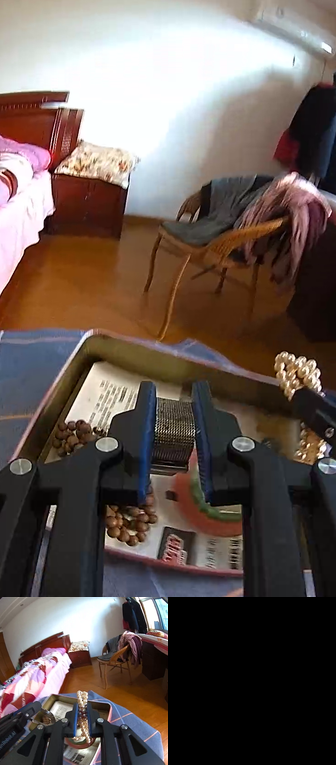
How far from the camera would you say the spot at pixel x=94, y=714 is?
3.5 inches.

i need the depth for the spot at pixel x=45, y=704
9.1 inches.

Camera distance of the spot at pixel x=139, y=655?
29.2 inches.

